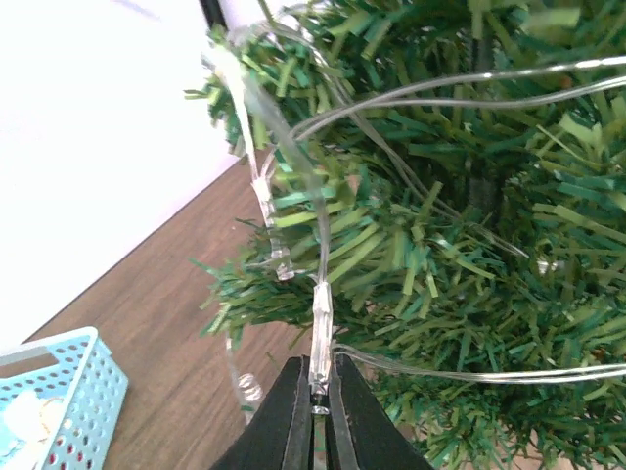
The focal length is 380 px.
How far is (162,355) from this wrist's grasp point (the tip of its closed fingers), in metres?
0.43

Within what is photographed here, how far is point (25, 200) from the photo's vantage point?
0.57 meters

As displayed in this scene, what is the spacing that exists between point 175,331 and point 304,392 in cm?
46.9

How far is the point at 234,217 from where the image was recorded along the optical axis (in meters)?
0.69

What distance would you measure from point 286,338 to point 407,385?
293 millimetres

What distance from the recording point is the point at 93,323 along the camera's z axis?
55.1 cm

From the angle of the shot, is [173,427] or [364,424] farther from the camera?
[173,427]

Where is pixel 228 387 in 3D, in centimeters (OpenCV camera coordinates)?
(-9.5, 15.9, 40.9)

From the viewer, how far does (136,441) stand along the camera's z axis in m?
0.38

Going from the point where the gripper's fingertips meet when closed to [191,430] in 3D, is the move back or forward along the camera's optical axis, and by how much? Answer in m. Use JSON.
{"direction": "forward", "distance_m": 0.284}

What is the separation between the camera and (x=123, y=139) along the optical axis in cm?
69.1

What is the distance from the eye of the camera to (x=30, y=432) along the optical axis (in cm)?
38.4

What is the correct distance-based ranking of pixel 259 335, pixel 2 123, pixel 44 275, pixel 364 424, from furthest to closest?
pixel 44 275, pixel 2 123, pixel 259 335, pixel 364 424

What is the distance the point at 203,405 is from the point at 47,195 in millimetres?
434

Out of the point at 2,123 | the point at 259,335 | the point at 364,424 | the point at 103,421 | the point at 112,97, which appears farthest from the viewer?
the point at 112,97

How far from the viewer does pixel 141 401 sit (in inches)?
16.53

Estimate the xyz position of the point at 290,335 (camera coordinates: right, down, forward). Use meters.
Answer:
(-0.031, 0.112, 0.444)

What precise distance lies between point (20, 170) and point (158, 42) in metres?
0.35

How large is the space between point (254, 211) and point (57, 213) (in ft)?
1.04

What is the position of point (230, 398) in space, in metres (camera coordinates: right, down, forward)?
(-0.091, 0.167, 0.399)

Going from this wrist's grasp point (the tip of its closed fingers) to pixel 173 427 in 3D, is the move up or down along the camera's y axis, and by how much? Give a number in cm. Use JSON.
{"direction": "down", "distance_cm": 15.7}

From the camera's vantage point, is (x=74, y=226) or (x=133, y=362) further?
(x=74, y=226)

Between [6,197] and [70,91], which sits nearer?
[6,197]

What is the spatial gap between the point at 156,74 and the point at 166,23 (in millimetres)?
105

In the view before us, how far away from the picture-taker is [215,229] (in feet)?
2.22

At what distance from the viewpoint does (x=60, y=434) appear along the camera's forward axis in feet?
1.04

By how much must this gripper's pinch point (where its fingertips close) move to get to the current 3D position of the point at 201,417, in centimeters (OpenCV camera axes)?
(-11.8, 14.8, 29.2)
